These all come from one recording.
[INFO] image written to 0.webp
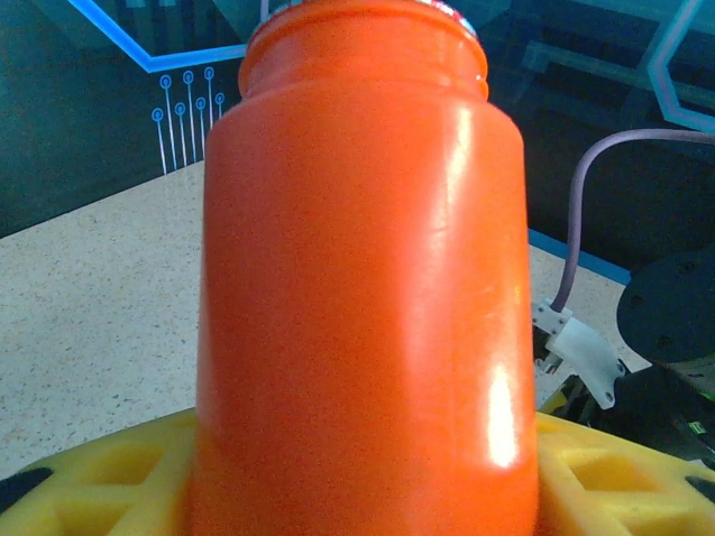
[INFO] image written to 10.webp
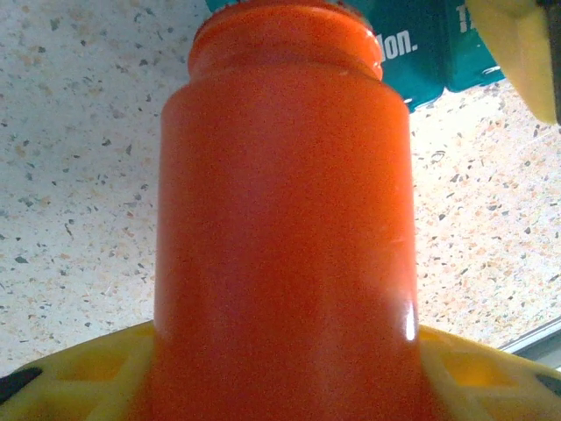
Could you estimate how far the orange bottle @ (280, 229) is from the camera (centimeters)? approximately 5.6 cm
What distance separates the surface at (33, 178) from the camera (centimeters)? approximately 12.2 cm
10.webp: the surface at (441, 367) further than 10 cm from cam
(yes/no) no
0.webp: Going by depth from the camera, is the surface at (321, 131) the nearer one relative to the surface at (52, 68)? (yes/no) yes
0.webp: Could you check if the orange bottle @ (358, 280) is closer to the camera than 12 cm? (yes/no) yes
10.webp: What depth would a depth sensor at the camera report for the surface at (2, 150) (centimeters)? approximately 11.7 cm
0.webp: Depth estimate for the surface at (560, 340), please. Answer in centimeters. approximately 28.7 cm
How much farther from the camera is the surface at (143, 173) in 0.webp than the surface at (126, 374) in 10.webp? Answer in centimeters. 52.8 cm
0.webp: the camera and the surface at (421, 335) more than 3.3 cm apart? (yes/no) yes
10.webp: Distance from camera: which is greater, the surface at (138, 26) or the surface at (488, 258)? the surface at (488, 258)
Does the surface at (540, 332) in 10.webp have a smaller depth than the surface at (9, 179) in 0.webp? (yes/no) yes
